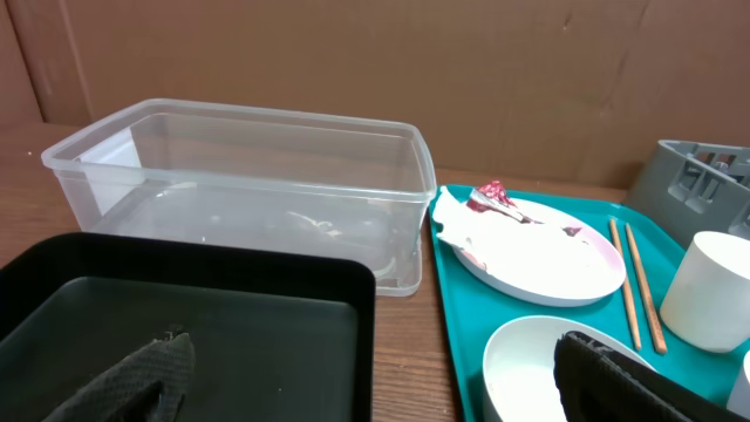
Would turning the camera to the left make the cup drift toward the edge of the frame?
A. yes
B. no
A

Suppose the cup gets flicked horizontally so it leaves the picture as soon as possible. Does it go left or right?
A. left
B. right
B

